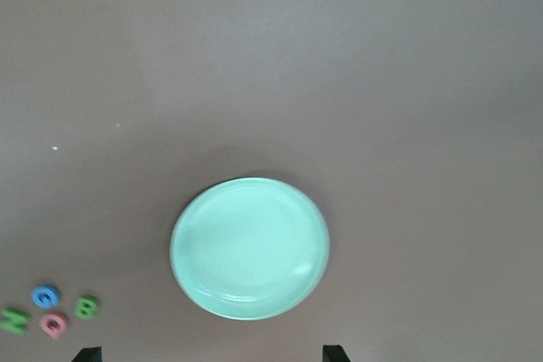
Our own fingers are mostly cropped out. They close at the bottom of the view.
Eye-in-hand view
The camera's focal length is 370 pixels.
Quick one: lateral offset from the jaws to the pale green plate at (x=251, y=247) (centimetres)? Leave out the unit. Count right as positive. 3.3
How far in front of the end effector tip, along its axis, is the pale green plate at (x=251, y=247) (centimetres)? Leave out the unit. 33.4
